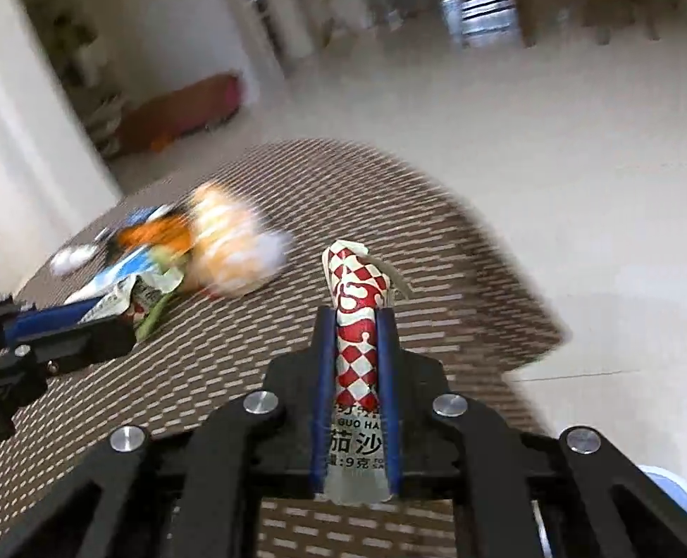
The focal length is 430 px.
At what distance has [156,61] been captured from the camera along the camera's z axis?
3.209 meters

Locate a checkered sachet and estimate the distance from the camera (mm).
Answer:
(355, 342), 119 mm

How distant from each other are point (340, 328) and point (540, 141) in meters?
1.835

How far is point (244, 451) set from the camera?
76 millimetres

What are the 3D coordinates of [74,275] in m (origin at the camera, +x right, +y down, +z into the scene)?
(-0.332, 0.006, 0.464)

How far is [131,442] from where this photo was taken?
0.245 feet

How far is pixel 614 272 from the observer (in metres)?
1.075

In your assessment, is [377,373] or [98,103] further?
[98,103]

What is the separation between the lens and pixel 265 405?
0.289ft

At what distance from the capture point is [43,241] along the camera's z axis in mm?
1622

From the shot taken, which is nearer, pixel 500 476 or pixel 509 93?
pixel 500 476

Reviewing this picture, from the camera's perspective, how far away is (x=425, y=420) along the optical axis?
0.087 metres

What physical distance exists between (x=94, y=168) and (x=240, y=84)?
183.0 centimetres

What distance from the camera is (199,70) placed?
321.0 cm

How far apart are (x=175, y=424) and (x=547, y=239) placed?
1.281 m

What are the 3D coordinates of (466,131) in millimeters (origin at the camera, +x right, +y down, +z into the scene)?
(586, -689, 1913)

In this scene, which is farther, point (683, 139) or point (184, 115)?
point (184, 115)

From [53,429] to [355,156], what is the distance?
369 mm
